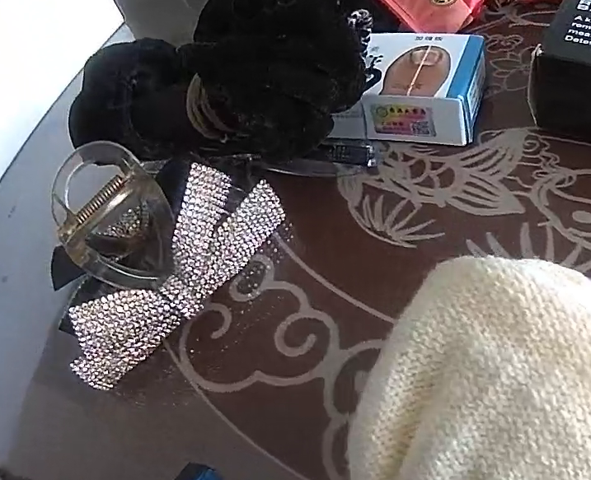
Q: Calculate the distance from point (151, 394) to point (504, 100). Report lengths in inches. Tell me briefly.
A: Somewhere around 5.3 inches.
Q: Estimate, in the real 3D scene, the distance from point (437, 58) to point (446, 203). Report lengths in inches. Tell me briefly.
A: Roughly 1.8 inches.
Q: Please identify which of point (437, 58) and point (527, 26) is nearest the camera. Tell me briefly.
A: Going with point (437, 58).
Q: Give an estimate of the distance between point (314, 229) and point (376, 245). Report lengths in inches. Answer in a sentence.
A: My estimate is 0.8 inches.
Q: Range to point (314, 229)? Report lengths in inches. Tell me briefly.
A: 5.5 inches or so.
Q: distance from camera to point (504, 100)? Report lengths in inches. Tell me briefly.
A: Roughly 5.8 inches from the viewpoint.
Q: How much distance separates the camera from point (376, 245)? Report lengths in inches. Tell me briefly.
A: Estimated at 5.1 inches.
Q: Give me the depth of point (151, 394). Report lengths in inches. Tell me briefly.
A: Depth: 5.1 inches.
